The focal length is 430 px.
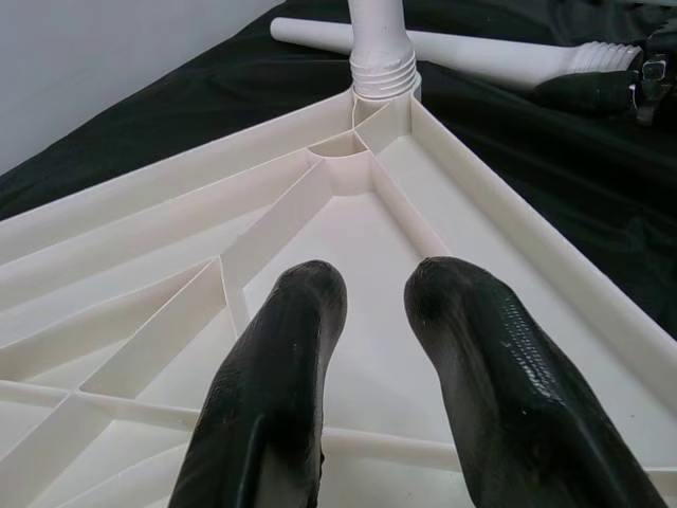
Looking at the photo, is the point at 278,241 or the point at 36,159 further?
the point at 36,159

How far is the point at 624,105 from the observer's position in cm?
29.0

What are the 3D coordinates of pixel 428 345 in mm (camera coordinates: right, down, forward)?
(18, 19, 89)

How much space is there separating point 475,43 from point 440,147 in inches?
6.04

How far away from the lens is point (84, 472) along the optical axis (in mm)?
184

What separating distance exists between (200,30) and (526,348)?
0.56m

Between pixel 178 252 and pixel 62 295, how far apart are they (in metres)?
0.07

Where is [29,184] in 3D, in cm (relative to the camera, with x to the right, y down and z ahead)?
(-27.9, -6.0, 37.8)

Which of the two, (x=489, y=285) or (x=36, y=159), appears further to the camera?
(x=36, y=159)

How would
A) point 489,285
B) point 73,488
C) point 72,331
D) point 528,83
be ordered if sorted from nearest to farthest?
point 489,285 < point 73,488 < point 72,331 < point 528,83

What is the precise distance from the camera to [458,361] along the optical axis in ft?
0.24

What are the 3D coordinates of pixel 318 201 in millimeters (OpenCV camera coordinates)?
(-15, -31, 266)

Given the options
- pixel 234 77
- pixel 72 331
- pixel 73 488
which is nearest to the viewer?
pixel 73 488

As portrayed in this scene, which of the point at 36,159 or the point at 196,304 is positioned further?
the point at 36,159

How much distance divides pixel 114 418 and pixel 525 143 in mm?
293

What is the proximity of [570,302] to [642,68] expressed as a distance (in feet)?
0.63

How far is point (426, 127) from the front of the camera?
0.29 meters

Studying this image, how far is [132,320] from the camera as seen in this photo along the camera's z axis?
232mm

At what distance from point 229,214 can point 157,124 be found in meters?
0.19

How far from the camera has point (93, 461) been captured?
0.611 ft

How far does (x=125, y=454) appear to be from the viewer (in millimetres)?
184

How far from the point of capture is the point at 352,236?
0.806 feet

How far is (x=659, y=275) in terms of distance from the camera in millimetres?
202
